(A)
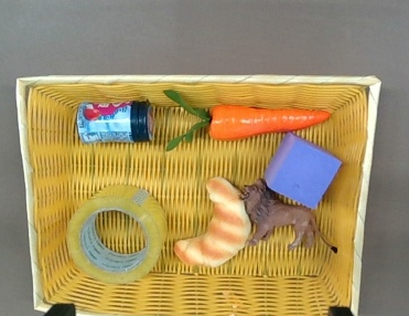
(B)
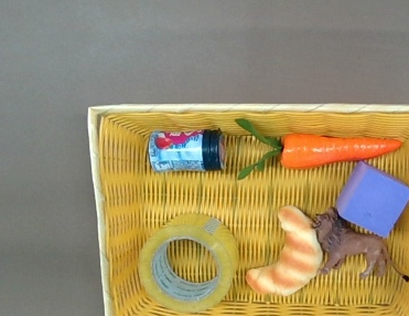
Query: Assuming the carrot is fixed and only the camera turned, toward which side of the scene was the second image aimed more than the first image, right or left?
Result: Left
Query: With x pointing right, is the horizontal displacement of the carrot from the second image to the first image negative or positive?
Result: Negative
